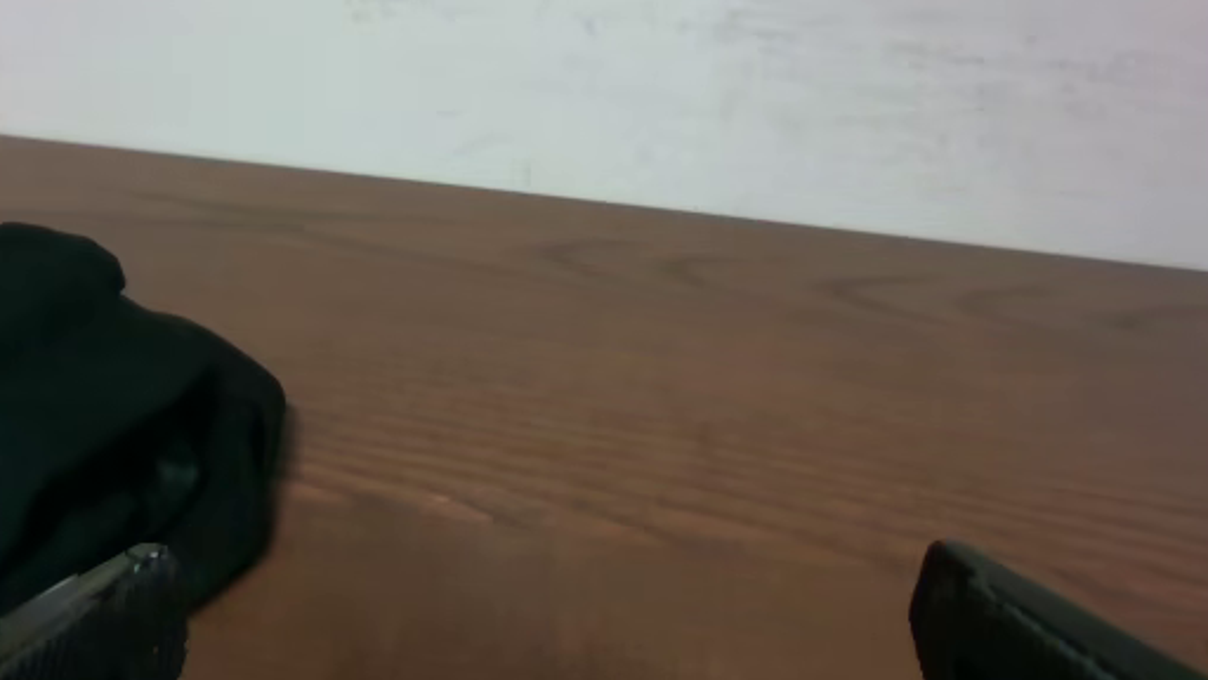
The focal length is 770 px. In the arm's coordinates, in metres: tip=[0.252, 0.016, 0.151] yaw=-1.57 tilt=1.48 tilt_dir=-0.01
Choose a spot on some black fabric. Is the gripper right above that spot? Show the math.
Black fabric: at (24, 426)
Where the gripper would land: below the image
Gap right in the image ≈ -0.137 m
Gap up in the image ≈ 0.101 m
Image right, in the arm's axes = (cos(yaw), sin(yaw)) = (cos(-1.57), sin(-1.57)) = (0.001, -1.000)
Image up, in the arm's axes = (-sin(yaw), cos(yaw)) = (1.000, 0.001)
Move = gap right × image right + gap up × image up = -0.137 × (0.001, -1.000) + 0.101 × (1.000, 0.001) = (0.101, 0.137) m
New position = tip + move = (0.252, 0.016) + (0.101, 0.137) = (0.353, 0.153) m
Length of the move = √(0.101² + 0.137²) = 0.170 m
Lined up (within 0.02 m)? 0.170 ≥ 0.02, so no
